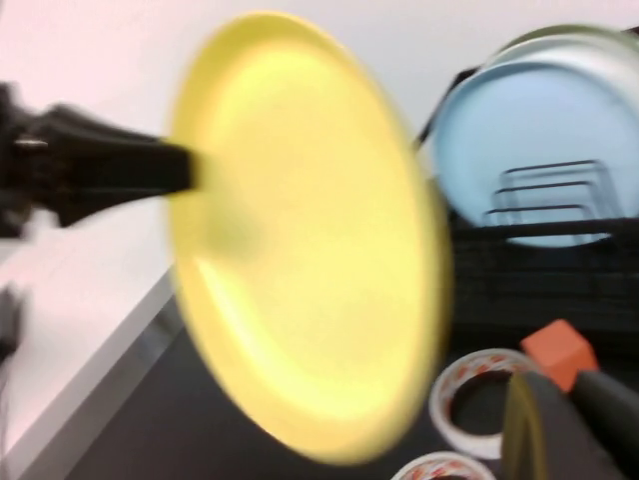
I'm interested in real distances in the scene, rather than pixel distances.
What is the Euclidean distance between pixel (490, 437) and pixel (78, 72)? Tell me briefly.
Roughly 937 mm.
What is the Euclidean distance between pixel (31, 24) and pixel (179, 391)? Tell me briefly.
Roughly 713 mm.
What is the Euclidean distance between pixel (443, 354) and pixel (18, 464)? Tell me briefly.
Roughly 529 mm.
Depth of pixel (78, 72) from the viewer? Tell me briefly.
Roughly 1071 mm from the viewpoint.
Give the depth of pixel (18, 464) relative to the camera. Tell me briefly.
Around 731 mm.
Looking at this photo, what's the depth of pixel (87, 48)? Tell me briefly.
That's 1013 mm.
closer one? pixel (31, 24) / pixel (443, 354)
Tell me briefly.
Looks like pixel (443, 354).
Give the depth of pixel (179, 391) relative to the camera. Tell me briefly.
That's 688 mm.
